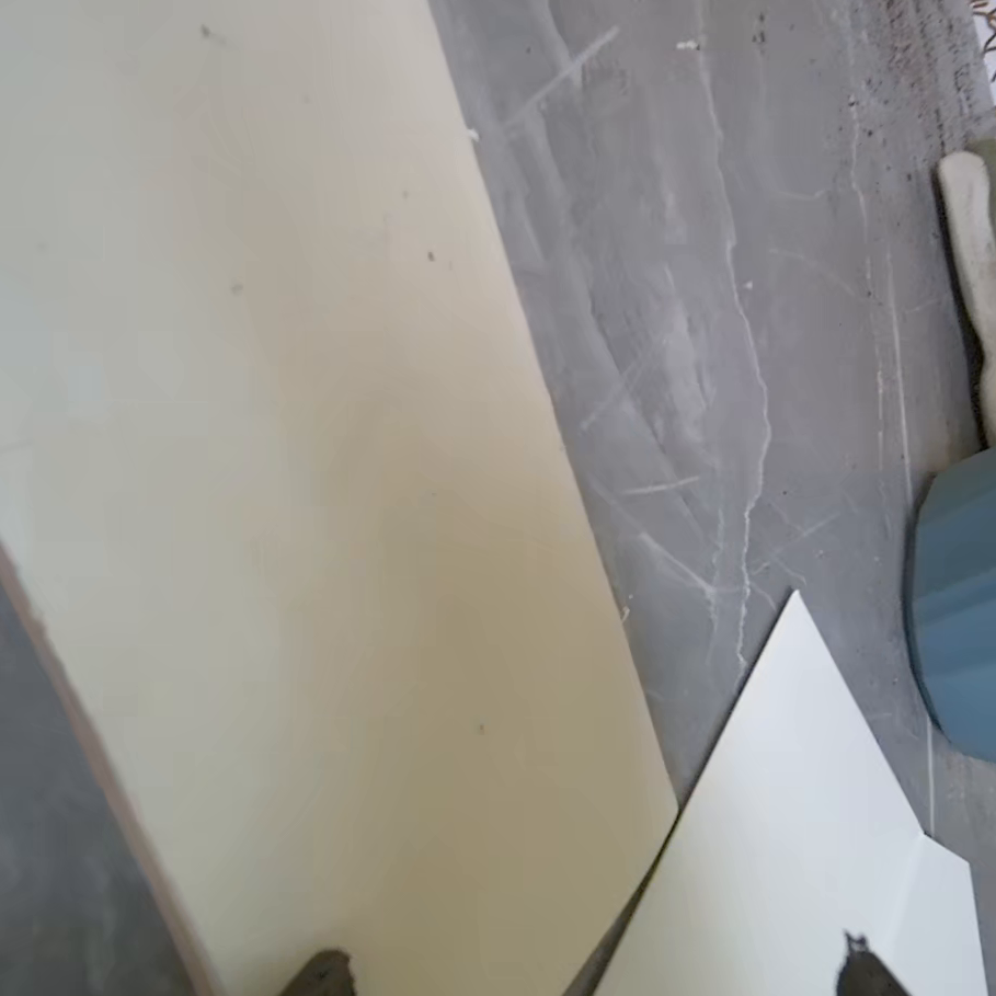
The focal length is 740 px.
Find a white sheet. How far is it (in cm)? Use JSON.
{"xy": [124, 122], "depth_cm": 10.3}
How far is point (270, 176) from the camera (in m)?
0.117
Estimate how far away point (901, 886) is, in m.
0.250
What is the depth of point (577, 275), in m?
0.164
